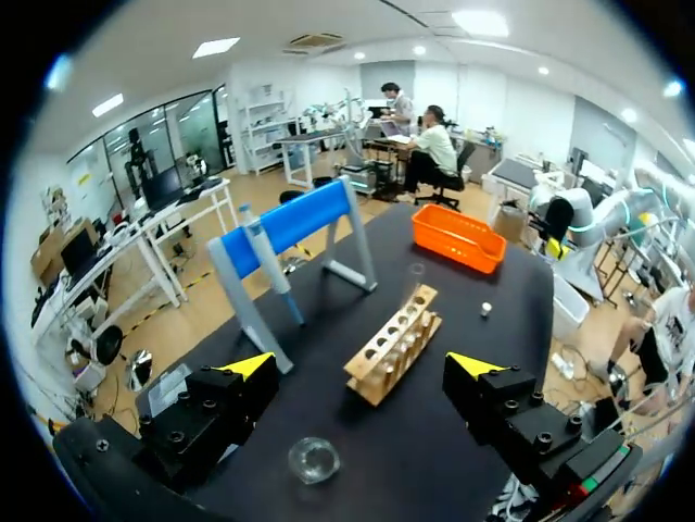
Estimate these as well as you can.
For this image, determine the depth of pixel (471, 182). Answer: 11.4 feet.
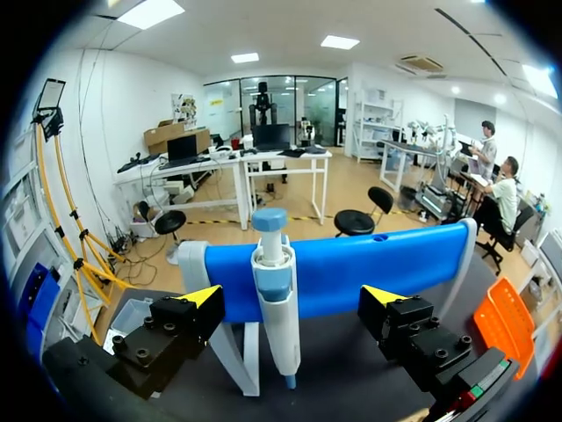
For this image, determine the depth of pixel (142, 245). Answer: 5.4 feet.
